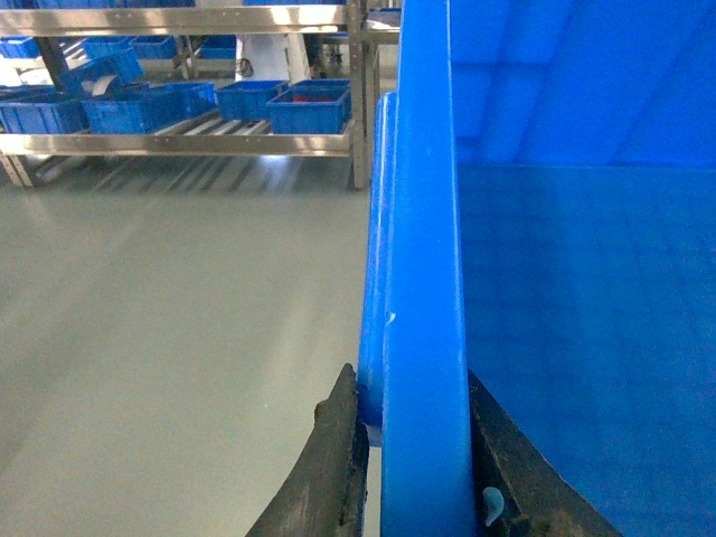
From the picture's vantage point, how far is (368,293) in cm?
9.7

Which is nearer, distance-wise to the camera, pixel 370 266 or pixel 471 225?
pixel 370 266

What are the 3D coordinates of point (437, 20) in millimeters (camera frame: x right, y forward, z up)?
(20, 132, 76)

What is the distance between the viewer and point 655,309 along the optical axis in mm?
258

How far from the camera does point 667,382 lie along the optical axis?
0.237 m

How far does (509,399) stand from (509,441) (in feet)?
0.569

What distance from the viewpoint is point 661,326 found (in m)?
0.253

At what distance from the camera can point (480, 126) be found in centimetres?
27.9

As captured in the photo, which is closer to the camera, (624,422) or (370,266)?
(370,266)

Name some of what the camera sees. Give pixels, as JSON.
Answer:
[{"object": "metal rack", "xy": [179, 144]}]

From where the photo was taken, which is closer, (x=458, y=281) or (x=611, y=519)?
(x=458, y=281)

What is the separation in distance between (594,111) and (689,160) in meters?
0.086

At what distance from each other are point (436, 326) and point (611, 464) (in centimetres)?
19.0

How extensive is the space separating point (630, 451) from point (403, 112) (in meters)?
0.205

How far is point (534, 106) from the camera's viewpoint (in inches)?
10.38

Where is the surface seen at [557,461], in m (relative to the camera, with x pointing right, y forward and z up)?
(0.092, 0.218, -0.089)

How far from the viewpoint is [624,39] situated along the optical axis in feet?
0.714

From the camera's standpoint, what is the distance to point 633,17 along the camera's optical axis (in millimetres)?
207
